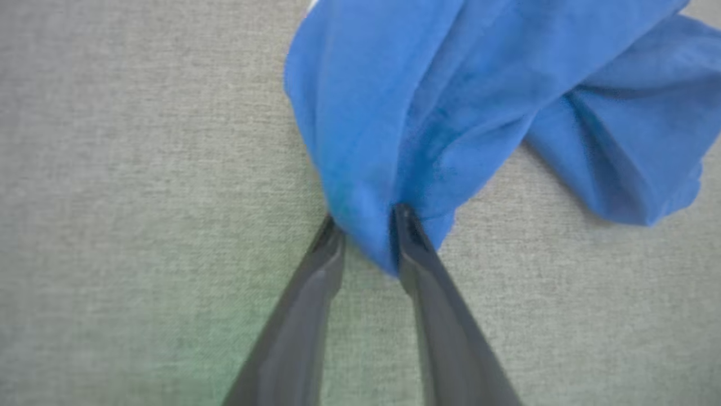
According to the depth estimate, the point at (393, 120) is 7.9 cm from the camera.
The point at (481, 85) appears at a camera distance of 8.4 cm.
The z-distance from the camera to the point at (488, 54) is 8.2 cm.
